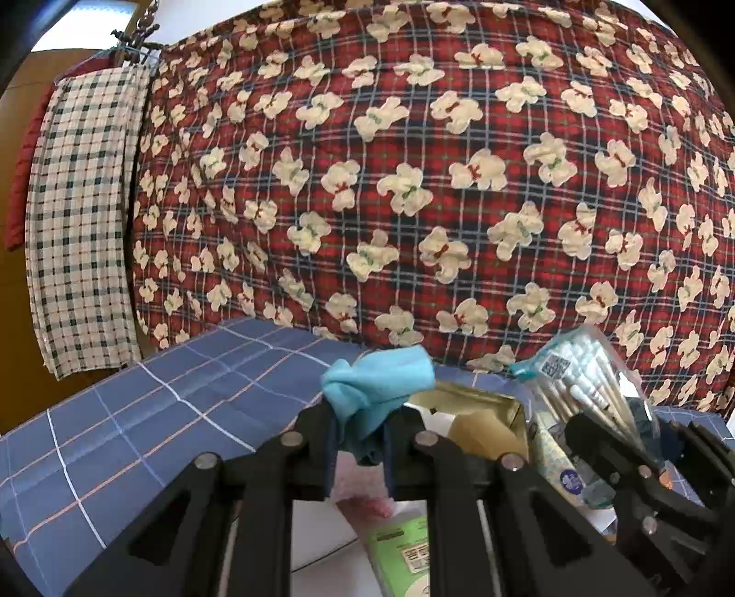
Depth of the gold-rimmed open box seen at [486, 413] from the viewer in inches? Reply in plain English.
Its depth is about 8.8 inches.
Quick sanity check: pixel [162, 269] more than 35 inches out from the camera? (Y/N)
N.
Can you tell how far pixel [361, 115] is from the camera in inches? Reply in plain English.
Maybe 13.1 inches.
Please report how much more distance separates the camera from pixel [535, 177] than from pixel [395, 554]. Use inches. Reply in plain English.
by 5.9 inches
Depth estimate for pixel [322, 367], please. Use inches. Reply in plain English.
About 15.5 inches from the camera.
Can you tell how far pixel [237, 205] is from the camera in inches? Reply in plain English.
Approximately 17.9 inches.
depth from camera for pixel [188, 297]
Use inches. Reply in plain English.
Pixel [188, 297] sits about 24.7 inches away.
